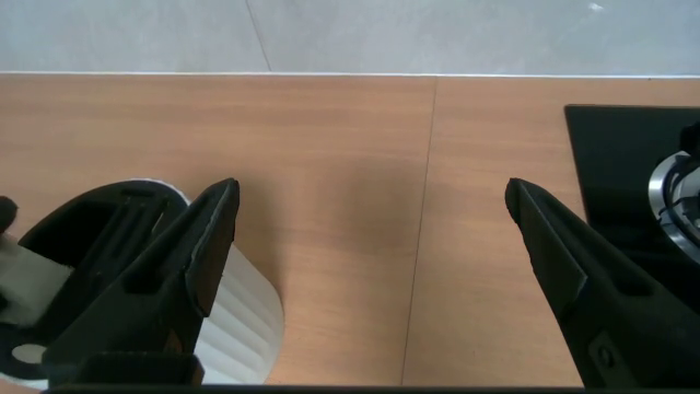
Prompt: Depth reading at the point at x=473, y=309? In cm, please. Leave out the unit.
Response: 38.5

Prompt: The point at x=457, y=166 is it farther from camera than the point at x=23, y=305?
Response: Yes.

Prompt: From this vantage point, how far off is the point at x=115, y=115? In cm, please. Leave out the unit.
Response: 72.4

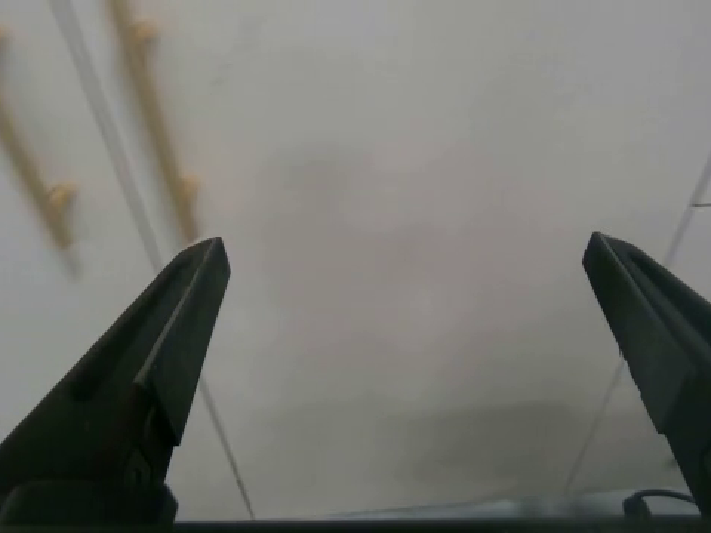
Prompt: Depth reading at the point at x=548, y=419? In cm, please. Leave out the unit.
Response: 50.9

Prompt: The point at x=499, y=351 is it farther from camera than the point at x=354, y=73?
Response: Yes.

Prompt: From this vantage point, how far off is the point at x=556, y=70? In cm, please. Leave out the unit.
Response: 27.2

